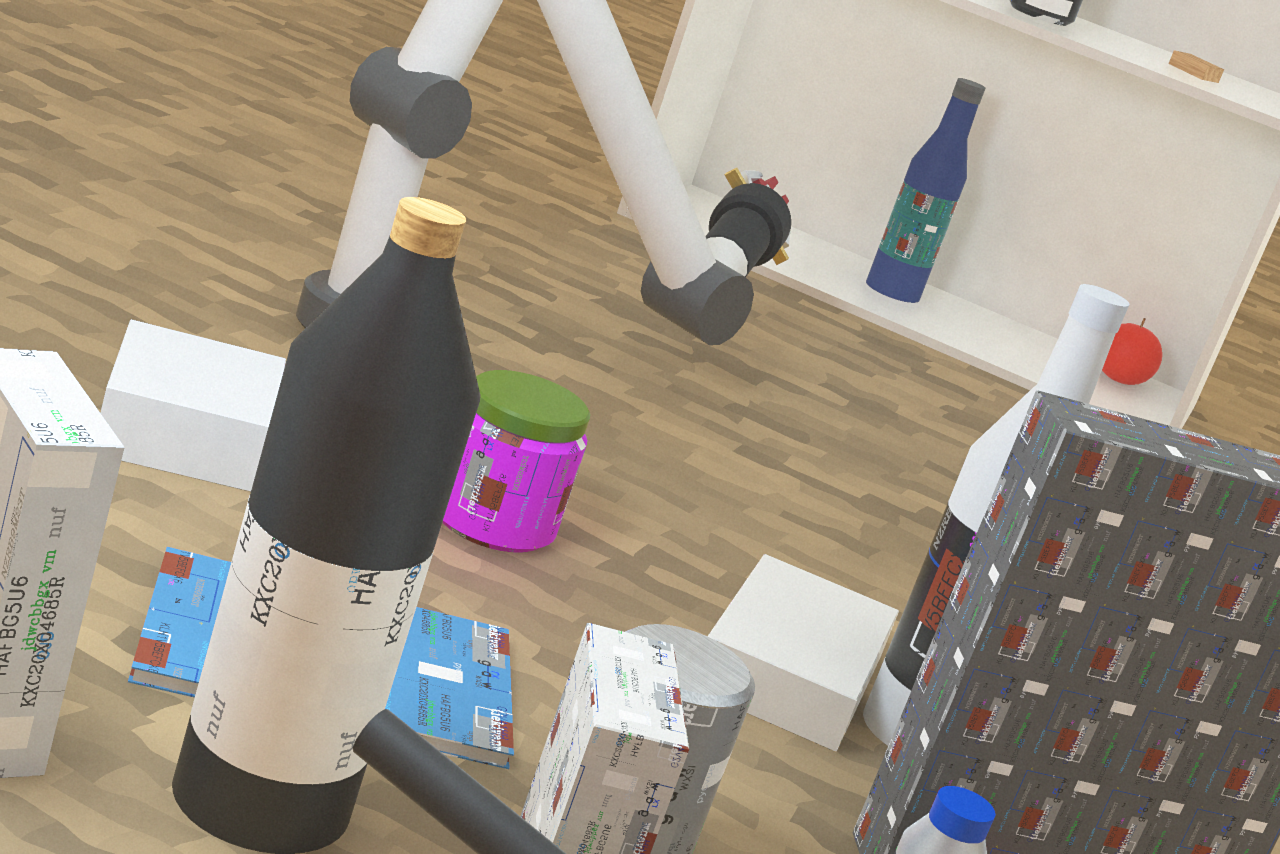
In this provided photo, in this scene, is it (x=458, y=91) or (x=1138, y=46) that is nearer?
(x=458, y=91)

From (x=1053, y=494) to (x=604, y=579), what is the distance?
1.338 feet

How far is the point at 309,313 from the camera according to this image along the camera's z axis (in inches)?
62.58

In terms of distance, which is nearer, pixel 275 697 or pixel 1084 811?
pixel 275 697

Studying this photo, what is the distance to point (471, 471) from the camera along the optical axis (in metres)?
1.33

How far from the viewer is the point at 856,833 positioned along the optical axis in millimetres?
1158

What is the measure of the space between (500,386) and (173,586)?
0.28 metres

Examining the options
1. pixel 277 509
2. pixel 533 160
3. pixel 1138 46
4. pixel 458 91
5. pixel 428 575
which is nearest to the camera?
pixel 277 509

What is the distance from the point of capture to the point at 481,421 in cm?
132.9

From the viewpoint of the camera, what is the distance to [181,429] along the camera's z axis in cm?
129.6

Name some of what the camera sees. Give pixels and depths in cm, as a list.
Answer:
- bottle (333, 548): 92.1 cm
- jar (518, 462): 132.3 cm

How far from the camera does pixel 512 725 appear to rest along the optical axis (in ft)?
3.73

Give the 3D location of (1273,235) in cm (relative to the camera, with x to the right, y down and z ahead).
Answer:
(97.3, -29.4, 320.9)

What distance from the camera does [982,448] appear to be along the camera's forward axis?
122.6cm

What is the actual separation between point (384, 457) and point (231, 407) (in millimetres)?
429

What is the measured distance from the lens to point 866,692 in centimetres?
133.1

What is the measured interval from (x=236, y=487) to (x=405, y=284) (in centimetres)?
45.1

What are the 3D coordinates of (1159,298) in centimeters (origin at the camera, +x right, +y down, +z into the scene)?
(54.1, -13.4, 217.5)
